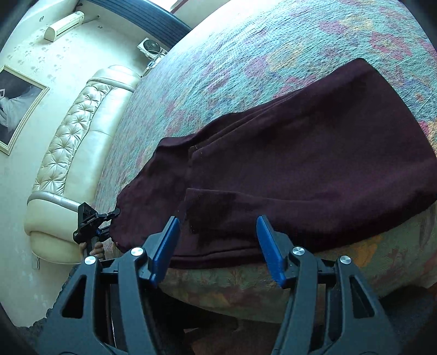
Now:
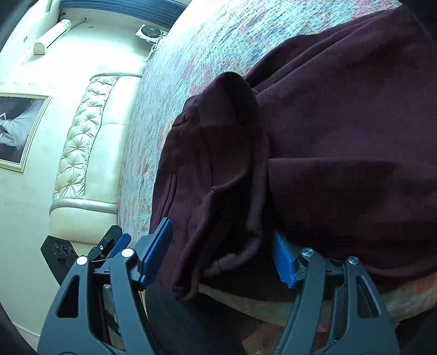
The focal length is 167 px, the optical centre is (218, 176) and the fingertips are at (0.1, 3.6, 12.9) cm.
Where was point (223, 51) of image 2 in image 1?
[193, 105]
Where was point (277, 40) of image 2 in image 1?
[224, 109]
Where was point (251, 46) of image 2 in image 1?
[209, 108]
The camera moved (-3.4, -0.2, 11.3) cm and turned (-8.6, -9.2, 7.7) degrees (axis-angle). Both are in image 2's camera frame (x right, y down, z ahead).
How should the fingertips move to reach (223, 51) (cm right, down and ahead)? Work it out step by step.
In image 1: (193, 105)
Lens distortion: too large to triangulate
Depth by eye ≈ 22.0 cm
Right of the camera ≈ 0.8 cm
Down from the camera ≈ -20.7 cm
From the fingertips = (right, down, depth) - fingertips = (0.8, -20.7, 22.0) - (0.1, 3.6, 12.9) = (0.7, -24.3, 9.1) cm
Between the fingers? no
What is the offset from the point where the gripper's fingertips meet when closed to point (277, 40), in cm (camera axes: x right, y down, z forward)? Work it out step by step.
In image 1: (224, 109)
Lens distortion: too large to triangulate
Depth by eye ≈ 13.2 cm
Right of the camera ≈ 6.7 cm
Down from the camera ≈ -15.3 cm
From the fingertips = (right, down, depth) - fingertips = (6.7, -15.3, 13.2) - (0.1, 3.6, 12.9) = (6.6, -18.9, 0.3) cm
Between the fingers? no
